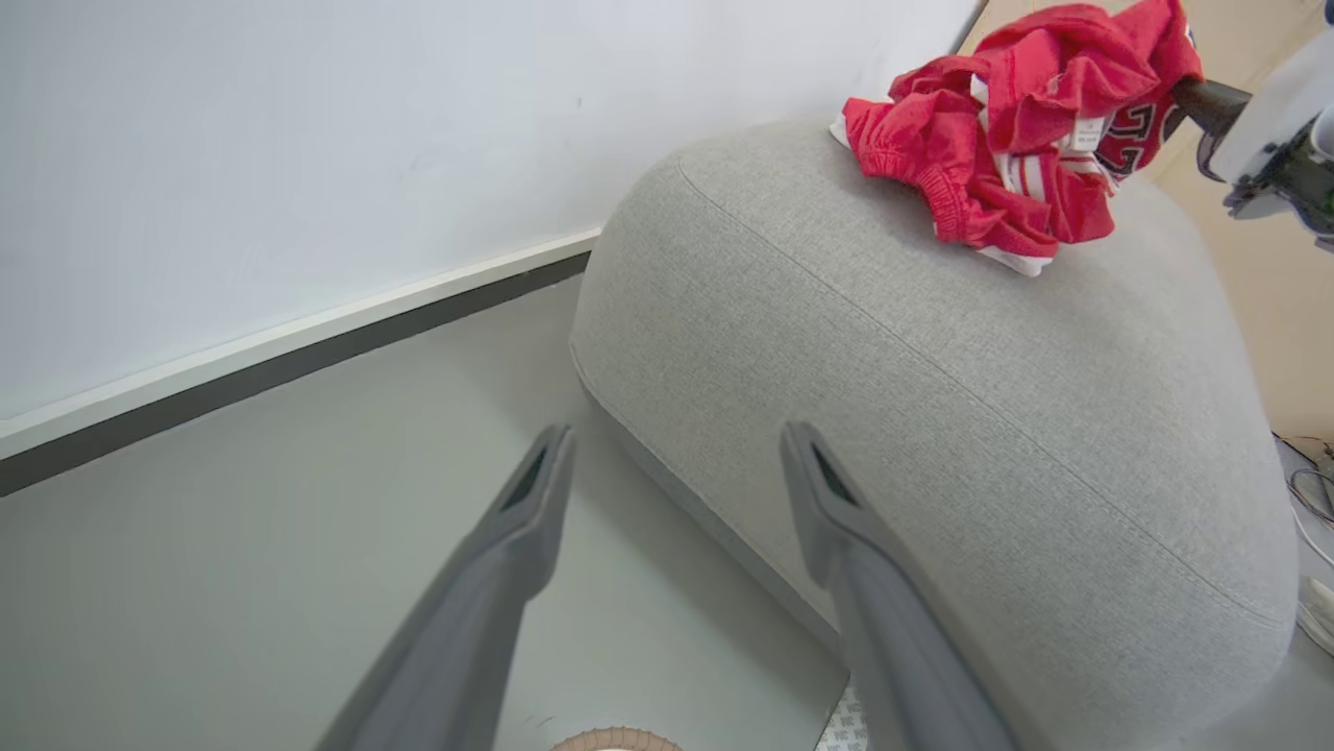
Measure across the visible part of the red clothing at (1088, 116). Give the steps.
Real size ≈ 17.8 cm
Endpoints: (922, 196), (1200, 64)
Size in the image = √((1200 - 922)² + (196 - 64)²) = 308 px
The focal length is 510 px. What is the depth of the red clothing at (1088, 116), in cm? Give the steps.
Distance = focal length · real size / size in the image = 510 · 17.8 / 308 = 29.5 cm
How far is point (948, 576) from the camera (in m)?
0.323
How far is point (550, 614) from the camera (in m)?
0.459
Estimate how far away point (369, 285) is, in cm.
52.6
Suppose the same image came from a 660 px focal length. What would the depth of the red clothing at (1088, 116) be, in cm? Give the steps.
Distance = focal length · real size / size in the image = 660 · 17.8 / 308 = 38.1 cm
